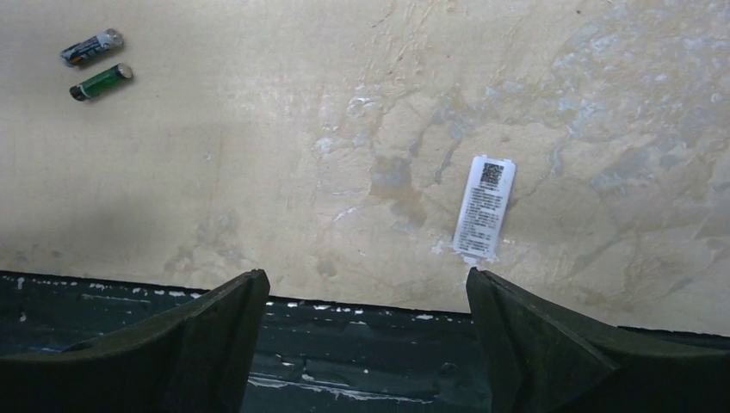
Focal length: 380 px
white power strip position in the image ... not in this picture
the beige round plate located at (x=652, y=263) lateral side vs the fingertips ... not in this picture
